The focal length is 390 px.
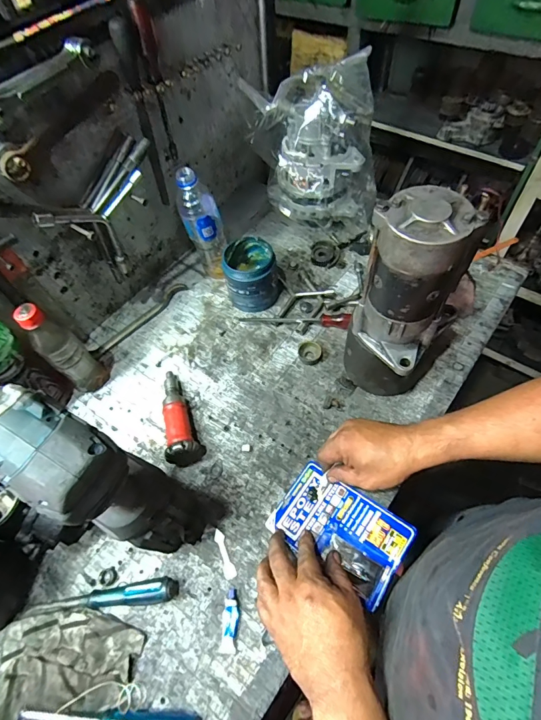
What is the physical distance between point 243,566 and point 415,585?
223 millimetres

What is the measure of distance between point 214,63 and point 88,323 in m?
0.48

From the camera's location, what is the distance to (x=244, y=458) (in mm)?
579

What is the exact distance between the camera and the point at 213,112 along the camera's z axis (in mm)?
690

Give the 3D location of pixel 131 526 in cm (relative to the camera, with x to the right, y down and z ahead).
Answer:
(-14.0, 16.8, 39.3)

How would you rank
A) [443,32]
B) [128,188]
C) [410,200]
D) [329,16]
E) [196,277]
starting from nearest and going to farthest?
[410,200] → [128,188] → [196,277] → [443,32] → [329,16]

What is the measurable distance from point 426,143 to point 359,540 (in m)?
1.43

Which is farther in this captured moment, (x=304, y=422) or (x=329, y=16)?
(x=329, y=16)

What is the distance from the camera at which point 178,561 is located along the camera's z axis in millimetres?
516

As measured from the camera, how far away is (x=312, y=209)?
0.76m

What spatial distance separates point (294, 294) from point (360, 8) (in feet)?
3.43

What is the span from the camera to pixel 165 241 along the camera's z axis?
29.70 inches

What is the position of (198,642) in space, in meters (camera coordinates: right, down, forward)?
(-0.087, 0.339, 0.466)

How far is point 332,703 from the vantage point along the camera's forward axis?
35.0cm

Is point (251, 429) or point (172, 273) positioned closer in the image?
point (251, 429)

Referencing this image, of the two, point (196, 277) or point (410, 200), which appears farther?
point (196, 277)

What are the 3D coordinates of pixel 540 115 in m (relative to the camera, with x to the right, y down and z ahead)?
(0.876, -0.794, 1.262)

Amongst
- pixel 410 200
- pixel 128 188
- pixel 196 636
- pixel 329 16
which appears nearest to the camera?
pixel 410 200

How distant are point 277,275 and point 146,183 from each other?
0.905ft

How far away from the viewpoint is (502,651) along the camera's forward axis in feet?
0.78

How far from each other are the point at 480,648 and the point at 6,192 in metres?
0.65

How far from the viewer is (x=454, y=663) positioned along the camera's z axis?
26.8 centimetres

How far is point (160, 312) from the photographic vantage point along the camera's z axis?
0.73 meters
